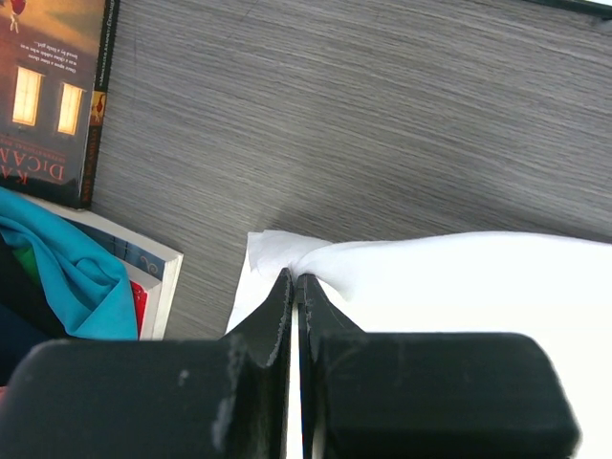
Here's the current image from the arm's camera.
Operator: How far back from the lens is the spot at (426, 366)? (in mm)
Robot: 33 millimetres
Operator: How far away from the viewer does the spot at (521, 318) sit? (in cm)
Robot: 20.8 centimetres
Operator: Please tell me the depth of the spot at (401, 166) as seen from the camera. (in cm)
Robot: 23.9 centimetres
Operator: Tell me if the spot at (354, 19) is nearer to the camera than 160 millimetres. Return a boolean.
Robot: false
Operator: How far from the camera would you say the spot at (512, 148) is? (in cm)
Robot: 22.0 centimetres
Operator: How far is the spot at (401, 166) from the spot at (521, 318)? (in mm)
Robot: 113 millimetres
